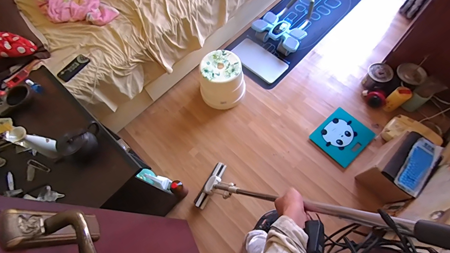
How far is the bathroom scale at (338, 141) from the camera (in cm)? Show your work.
Opposite edges: (324, 121), (360, 152)
True span ≈ 27.1 cm
Apparent span = √((360 − 324)² + (152 − 121)²) = 48 px
Focal length ≈ 230 px
Distance from the camera = focal length × true span / apparent span = 230 × 27.1 / 48 = 129.9 cm
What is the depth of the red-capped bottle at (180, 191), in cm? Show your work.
Opposite edges: (171, 182), (186, 196)
True span ≈ 9.9 cm
Apparent span = √((186 − 171)² + (196 − 182)²) = 21 px
Distance from the camera = focal length × true span / apparent span = 230 × 9.9 / 21 = 108.4 cm
